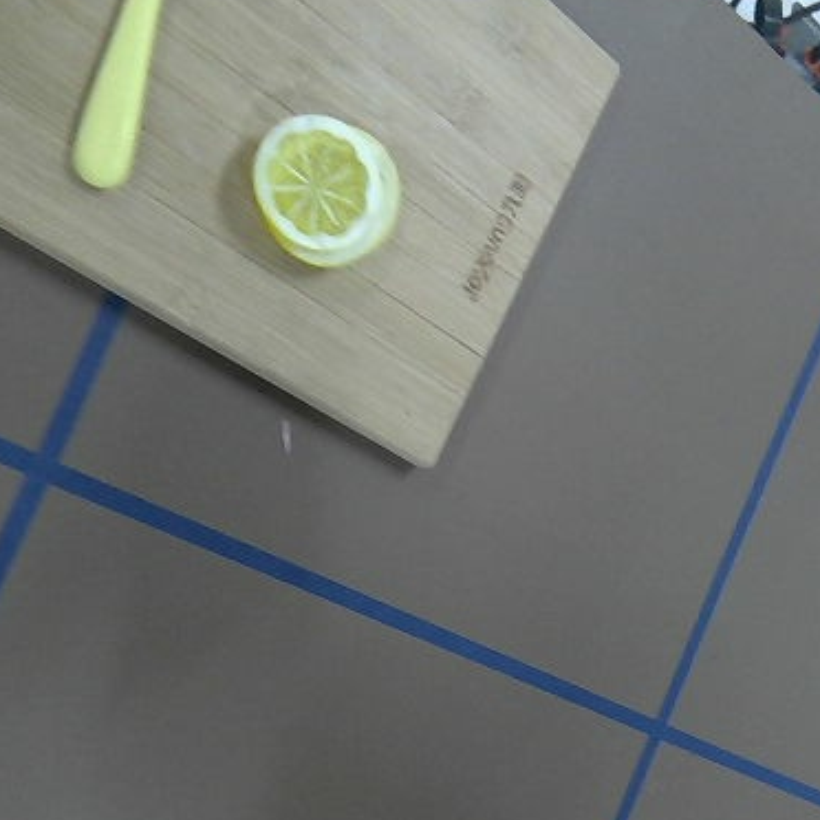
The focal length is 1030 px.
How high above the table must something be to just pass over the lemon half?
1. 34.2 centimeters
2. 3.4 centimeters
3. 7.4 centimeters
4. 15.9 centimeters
2

